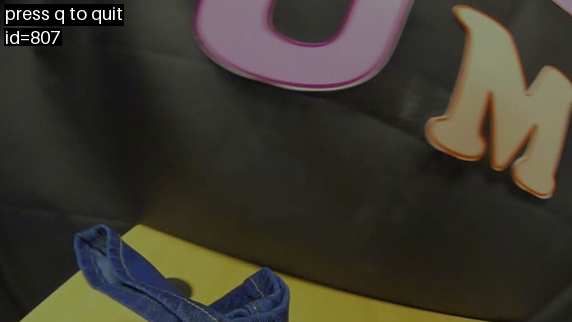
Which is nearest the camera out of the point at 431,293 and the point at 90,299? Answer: the point at 90,299
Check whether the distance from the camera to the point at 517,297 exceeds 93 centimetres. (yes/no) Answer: no
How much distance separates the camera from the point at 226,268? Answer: 46.4 centimetres
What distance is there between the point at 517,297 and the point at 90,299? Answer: 79.0 centimetres
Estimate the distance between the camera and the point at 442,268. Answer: 46.3 centimetres
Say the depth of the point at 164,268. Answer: 40.7 centimetres
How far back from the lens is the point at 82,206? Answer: 45.3 centimetres
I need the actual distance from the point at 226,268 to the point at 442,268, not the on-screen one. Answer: 39.1 centimetres
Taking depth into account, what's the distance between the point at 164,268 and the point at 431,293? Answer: 49.4 centimetres
